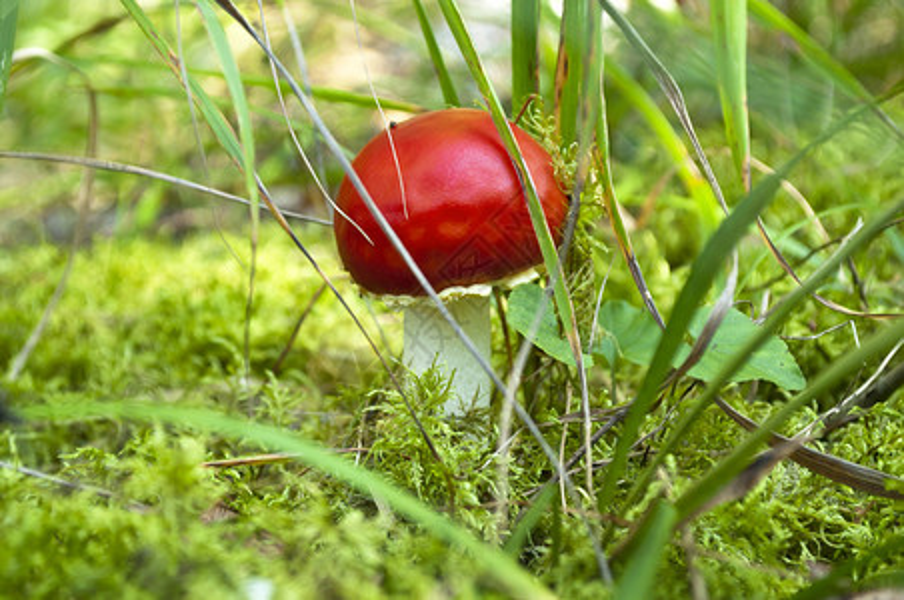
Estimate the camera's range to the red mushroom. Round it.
Approximately 32 cm
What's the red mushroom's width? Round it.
Approximately 6 cm
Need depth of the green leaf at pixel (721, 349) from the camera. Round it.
Approximately 33 cm
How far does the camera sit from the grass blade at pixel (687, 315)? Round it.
Approximately 27 cm
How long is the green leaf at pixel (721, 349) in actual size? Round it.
Approximately 6 cm
